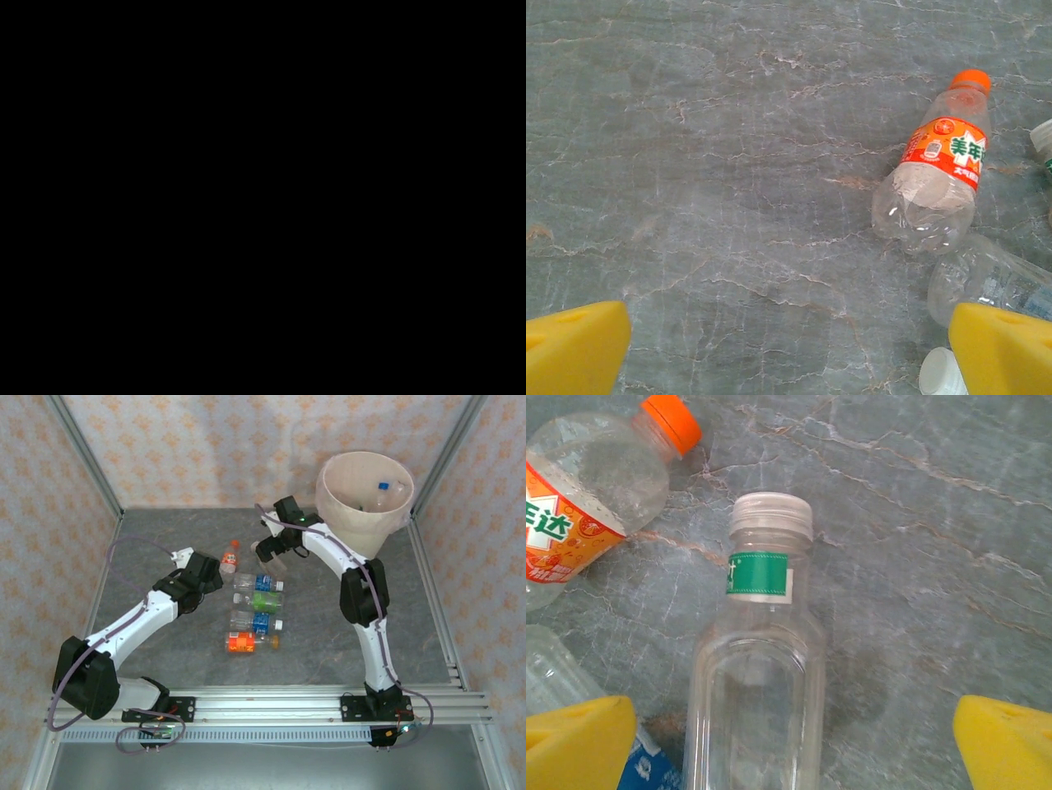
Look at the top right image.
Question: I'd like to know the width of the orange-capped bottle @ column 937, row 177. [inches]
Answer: Something like 2.2in.

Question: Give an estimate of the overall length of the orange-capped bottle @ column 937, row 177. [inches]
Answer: About 4.3in.

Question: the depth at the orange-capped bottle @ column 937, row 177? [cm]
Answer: I'd say 20.7cm.

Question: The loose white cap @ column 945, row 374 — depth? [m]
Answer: Roughly 0.184m.

